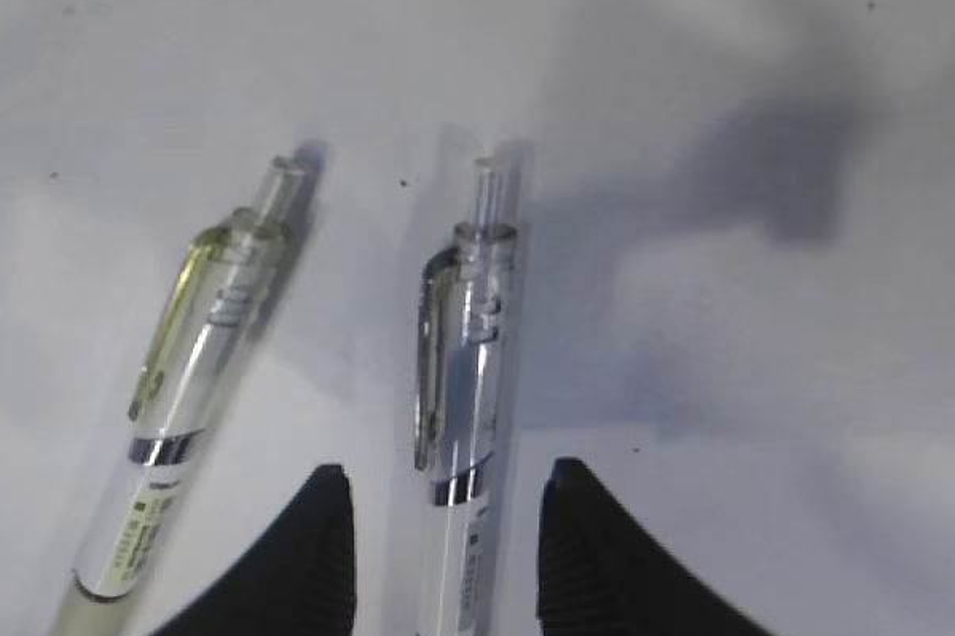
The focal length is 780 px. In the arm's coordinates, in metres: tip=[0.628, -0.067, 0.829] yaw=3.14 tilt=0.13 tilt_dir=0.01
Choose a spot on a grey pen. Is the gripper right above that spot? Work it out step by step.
Grey pen: at (464, 494)
Where the gripper would land: (451, 416)
Offset right in the image ≈ 0.002 m
Offset up in the image ≈ -0.016 m
Image right, in the arm's axes = (cos(yaw), sin(yaw)) = (cos(3.14), sin(3.14)) = (-1.000, 0.002)
Image up, in the arm's axes = (-sin(yaw), cos(yaw)) = (-0.002, -1.000)
Move = offset right × image right + offset up × image up = 0.002 × (-1.000, 0.002) + (-0.016) × (-0.002, -1.000) = (-0.002, 0.016) m
New position = tip + move = (0.628, -0.067) + (-0.002, 0.016) = (0.626, -0.051) m
Length of the move = √((-0.002)² + 0.016²) = 0.016 m
Lined up (within 0.02 m)? 0.016 < 0.02, so yes
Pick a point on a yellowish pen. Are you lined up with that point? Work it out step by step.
Yellowish pen: at (176, 429)
Where the gripper would land: (451, 416)
Offset right in the image ≈ -0.051 m
Offset up in the image ≈ -0.006 m
Image right, in the arm's axes = (cos(yaw), sin(yaw)) = (cos(3.14), sin(3.14)) = (-1.000, 0.002)
Image up, in the arm's axes = (-sin(yaw), cos(yaw)) = (-0.002, -1.000)
Move = offset right × image right + offset up × image up = -0.051 × (-1.000, 0.002) + (-0.006) × (-0.002, -1.000) = (0.051, 0.006) m
New position = tip + move = (0.628, -0.067) + (0.051, 0.006) = (0.679, -0.061) m
Length of the move = √(0.051² + 0.006²) = 0.051 m
Lined up (within 0.02 m)? 0.051 ≥ 0.02, so no
